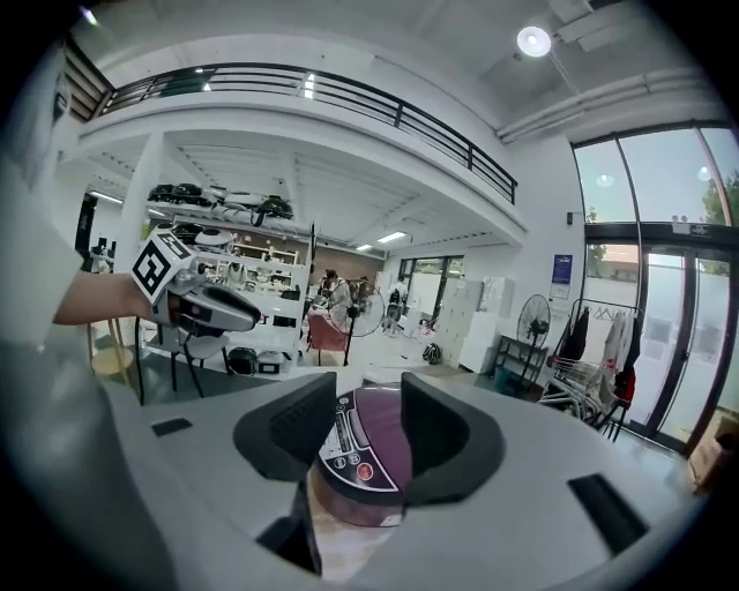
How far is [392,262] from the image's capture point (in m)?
6.38

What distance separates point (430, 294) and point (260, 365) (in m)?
4.61

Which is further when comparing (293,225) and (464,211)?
(464,211)

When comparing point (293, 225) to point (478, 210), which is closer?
point (293, 225)

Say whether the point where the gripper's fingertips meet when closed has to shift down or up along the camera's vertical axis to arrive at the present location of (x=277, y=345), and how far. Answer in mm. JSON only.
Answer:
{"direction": "down", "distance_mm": 502}

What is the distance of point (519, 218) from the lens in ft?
7.45

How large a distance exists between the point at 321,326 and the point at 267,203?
1.78 m

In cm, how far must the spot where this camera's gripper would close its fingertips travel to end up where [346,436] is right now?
22.0

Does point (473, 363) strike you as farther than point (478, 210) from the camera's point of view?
Yes

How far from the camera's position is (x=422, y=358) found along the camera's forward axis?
3.56m

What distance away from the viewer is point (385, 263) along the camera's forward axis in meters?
6.70

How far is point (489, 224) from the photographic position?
7.354ft

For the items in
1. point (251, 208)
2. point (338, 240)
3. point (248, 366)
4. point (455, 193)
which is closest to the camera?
point (251, 208)

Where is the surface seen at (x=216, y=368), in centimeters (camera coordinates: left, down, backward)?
(161.8, 81.8, -139.2)

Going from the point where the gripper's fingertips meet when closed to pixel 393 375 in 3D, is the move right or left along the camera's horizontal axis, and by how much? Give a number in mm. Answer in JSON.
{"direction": "right", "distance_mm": 119}

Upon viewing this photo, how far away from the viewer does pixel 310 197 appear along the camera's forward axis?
3.21m

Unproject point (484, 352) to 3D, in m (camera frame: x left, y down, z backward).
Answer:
(-1.867, 1.020, -2.511)

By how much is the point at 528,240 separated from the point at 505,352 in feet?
6.58

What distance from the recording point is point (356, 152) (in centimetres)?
145.2

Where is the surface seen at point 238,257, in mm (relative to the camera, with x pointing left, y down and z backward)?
(1219, -303, -1375)

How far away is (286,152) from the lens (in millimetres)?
1637

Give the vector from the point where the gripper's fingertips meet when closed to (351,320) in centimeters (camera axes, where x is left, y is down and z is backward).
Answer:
(24.1, 32.2, -209.6)

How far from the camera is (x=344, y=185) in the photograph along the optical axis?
8.473 feet

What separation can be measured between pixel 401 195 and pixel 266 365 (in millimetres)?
3079

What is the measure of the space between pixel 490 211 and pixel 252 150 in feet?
11.34

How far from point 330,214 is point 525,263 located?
4.24 meters

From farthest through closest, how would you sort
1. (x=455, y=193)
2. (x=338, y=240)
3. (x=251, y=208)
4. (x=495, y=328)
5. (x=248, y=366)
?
1. (x=338, y=240)
2. (x=495, y=328)
3. (x=455, y=193)
4. (x=248, y=366)
5. (x=251, y=208)
